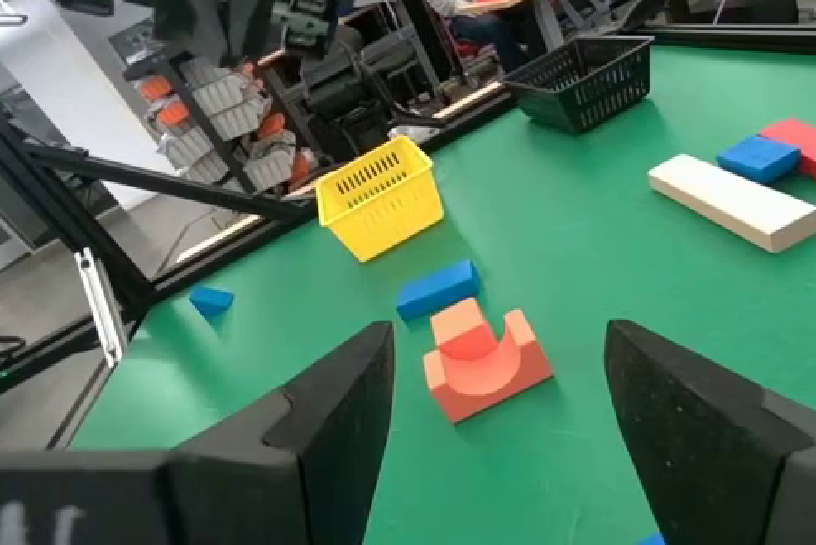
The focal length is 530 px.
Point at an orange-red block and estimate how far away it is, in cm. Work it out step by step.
Pixel: (474, 381)
Edge pixels: (427, 377), (530, 327)
Span in the image = sqrt((530 - 427)^2 + (377 - 327)^2) = 114 px
Physical span: about 6.1 cm
Distance = focal length * physical span / span in the image = 530 * 6.1 / 114 = 28.4 cm
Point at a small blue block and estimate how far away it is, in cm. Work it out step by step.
Pixel: (449, 285)
Edge pixels: (397, 307), (477, 274)
Span in the image = sqrt((477 - 397)^2 + (307 - 274)^2) = 87 px
Physical span: about 6.3 cm
Distance = focal length * physical span / span in the image = 530 * 6.3 / 87 = 38.4 cm
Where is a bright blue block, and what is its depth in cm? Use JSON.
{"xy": [209, 299], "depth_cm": 58.1}
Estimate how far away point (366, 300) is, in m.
0.454
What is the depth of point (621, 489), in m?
0.221
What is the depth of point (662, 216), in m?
0.371
